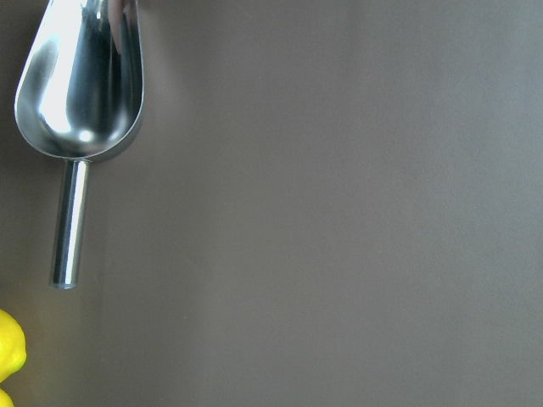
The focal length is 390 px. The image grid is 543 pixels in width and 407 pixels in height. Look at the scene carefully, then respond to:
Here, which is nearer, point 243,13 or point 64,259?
point 64,259

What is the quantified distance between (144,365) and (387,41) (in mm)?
345

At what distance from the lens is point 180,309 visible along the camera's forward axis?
33.9 cm

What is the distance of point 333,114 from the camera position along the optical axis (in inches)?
12.98

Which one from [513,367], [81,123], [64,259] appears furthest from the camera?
[513,367]

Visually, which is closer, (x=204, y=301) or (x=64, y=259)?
(x=64, y=259)

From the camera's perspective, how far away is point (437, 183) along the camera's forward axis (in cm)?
33.0

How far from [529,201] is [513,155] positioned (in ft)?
0.134

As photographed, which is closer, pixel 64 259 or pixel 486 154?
pixel 64 259

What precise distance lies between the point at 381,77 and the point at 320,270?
17.1cm

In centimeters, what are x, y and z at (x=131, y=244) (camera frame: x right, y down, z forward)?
(-12.1, 3.6, 33.7)

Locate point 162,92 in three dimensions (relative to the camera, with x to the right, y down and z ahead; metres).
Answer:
(-0.093, -0.093, 0.332)

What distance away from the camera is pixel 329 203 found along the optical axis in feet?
1.091

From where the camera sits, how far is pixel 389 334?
33.6 cm

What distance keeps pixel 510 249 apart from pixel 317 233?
0.535ft

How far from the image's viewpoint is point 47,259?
1.113 feet

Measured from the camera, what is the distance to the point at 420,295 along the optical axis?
33.4cm

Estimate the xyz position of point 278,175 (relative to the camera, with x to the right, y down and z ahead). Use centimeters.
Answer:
(0.5, -2.3, 33.2)

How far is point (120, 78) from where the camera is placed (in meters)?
0.314

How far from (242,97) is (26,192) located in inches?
7.96

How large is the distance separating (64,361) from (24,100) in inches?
8.74

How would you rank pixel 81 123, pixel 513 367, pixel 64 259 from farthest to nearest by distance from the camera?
pixel 513 367 → pixel 81 123 → pixel 64 259

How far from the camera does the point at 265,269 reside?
336 mm
